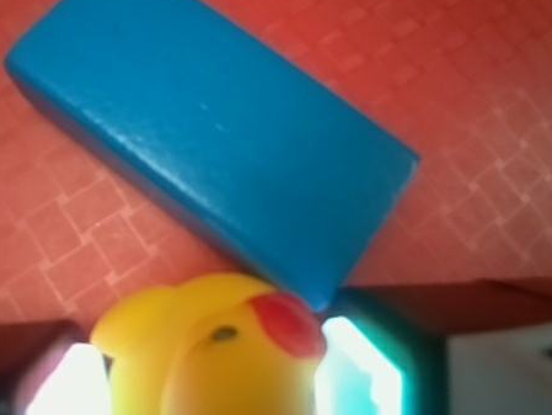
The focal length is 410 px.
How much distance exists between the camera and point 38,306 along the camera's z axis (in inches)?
2.60

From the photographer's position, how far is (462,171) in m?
0.09

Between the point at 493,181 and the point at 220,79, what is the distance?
0.211 feet

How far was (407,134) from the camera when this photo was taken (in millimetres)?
90

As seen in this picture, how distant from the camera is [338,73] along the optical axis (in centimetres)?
9.0

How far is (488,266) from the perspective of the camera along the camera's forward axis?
8.9 cm

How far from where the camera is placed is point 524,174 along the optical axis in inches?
3.74

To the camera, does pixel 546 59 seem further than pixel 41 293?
Yes

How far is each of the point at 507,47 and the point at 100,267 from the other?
0.10 meters

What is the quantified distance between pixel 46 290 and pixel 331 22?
0.08m

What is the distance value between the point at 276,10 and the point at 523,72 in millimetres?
61

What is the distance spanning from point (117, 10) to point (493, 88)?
84mm

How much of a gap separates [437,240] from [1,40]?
0.321 feet

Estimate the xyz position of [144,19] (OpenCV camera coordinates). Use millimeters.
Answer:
(-21, -31, 62)

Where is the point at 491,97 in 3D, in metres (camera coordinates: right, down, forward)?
(0.049, -0.025, 0.097)

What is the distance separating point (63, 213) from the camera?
7.0 centimetres

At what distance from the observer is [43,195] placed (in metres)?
0.07

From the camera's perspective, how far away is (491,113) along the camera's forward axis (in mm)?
96

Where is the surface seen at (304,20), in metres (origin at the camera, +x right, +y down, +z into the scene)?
(0.007, -0.041, 0.090)

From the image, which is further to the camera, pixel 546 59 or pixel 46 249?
pixel 546 59
